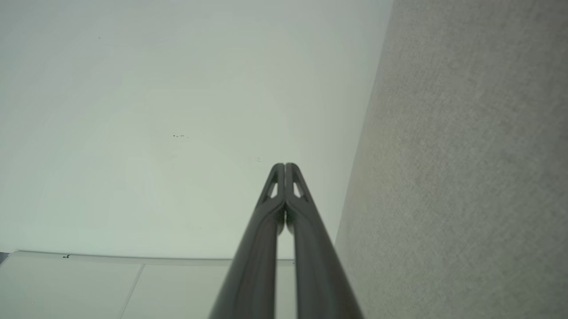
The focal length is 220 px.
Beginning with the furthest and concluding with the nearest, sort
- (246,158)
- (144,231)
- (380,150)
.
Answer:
1. (144,231)
2. (246,158)
3. (380,150)

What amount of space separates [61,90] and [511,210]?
899 millimetres

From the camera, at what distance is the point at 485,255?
0.142 m

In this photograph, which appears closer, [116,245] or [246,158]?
[246,158]

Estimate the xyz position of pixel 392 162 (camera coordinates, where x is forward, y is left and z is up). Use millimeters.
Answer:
(266, -134, -8)

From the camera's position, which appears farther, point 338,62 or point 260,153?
point 260,153

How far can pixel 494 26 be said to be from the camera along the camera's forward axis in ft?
0.438

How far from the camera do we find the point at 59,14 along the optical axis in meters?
0.479

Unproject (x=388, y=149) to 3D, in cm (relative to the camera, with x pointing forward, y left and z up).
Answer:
(27.7, -13.4, 0.9)

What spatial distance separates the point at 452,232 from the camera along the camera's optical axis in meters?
0.170

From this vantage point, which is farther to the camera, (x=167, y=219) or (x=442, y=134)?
(x=167, y=219)

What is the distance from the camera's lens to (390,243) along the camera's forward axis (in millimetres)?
267

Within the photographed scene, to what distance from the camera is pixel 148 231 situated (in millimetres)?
921

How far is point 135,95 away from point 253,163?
390mm

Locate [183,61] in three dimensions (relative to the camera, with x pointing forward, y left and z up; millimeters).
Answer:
(552, 253, 242)

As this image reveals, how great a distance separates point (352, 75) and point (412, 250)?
0.465 m

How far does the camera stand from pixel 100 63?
548 millimetres

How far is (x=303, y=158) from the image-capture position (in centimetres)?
71.9

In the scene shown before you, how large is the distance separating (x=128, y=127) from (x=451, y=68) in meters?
0.770

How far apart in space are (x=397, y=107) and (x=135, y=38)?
60.7cm

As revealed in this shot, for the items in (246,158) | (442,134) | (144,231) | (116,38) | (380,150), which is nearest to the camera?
(442,134)

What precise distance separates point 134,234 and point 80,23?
0.805 metres

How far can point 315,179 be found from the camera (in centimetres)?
77.2
